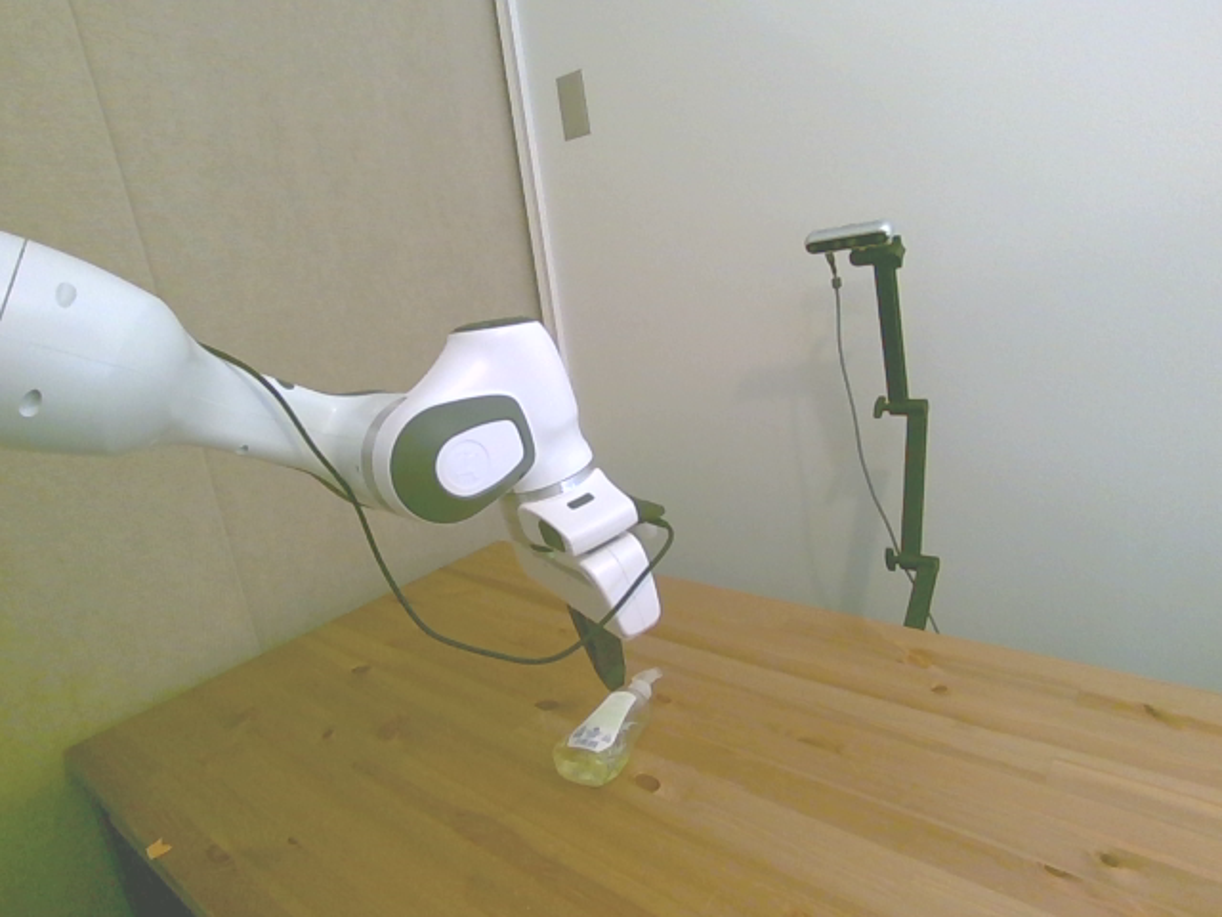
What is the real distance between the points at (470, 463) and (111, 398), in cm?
21.2
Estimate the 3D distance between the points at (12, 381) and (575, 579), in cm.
39.0
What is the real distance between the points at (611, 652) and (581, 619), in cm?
4.0
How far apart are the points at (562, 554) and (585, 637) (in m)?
0.13
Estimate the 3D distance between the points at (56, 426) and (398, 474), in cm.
18.9
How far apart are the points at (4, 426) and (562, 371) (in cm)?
34.4
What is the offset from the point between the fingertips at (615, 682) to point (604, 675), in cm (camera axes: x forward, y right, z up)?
-1.6, -1.0, 1.2
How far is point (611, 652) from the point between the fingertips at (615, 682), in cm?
4.3
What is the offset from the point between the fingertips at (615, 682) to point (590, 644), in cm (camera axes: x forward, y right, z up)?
-2.0, -2.2, 4.0
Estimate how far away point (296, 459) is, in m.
0.57
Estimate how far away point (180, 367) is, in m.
0.43
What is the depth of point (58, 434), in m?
0.39
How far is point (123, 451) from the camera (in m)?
0.43
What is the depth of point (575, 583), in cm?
62.3
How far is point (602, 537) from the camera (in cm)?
56.4
